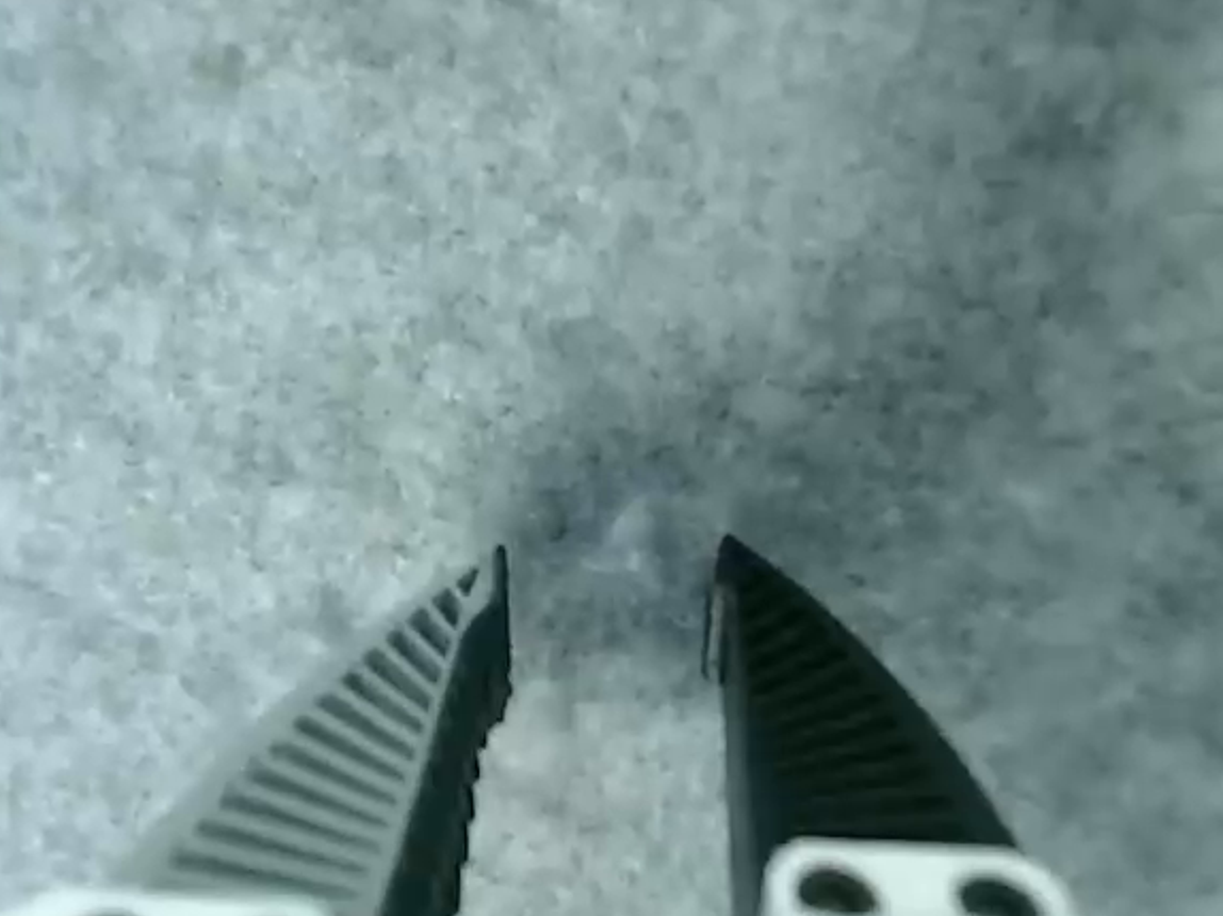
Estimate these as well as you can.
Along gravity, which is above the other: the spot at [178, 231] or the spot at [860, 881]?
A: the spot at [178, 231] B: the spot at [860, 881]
B
